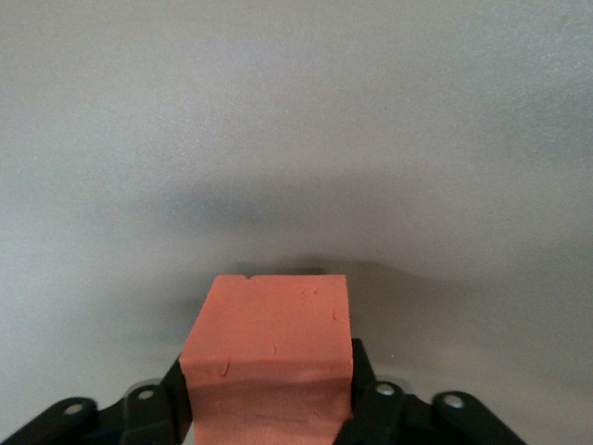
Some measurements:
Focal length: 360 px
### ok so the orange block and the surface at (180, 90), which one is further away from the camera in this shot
the surface at (180, 90)

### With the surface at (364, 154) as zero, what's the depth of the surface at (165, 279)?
3.0 cm

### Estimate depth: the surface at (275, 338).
13.9 cm

